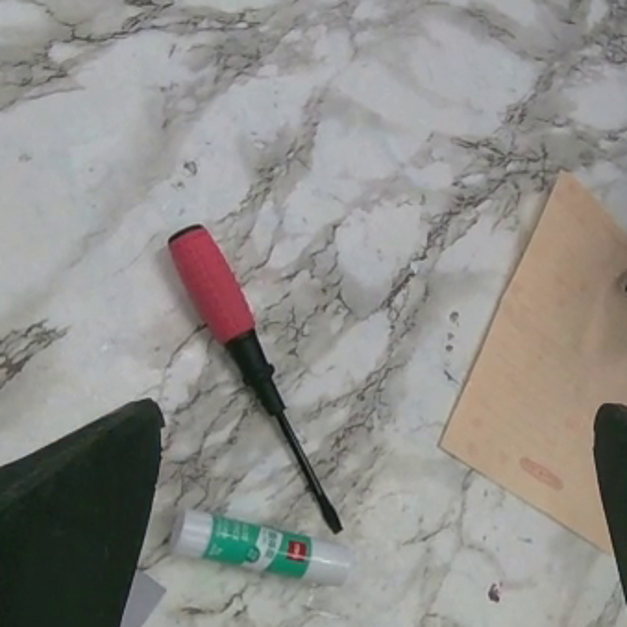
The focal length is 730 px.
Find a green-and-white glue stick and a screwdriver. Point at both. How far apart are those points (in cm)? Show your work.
Green-and-white glue stick: at (211, 537), depth ≈ 31.2 cm
Screwdriver: at (200, 263), depth ≈ 33.6 cm
Offset across the image ≈ 12.1 cm
Depth offset = 33.6 - 31.2 = 2.4 cm
Total distance = √(offset across the image² + depth offset²) = √(12.1² + 2.4²) = 12.3 cm
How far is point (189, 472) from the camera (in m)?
0.33
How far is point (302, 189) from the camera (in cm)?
39.7
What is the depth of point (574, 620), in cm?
42.0
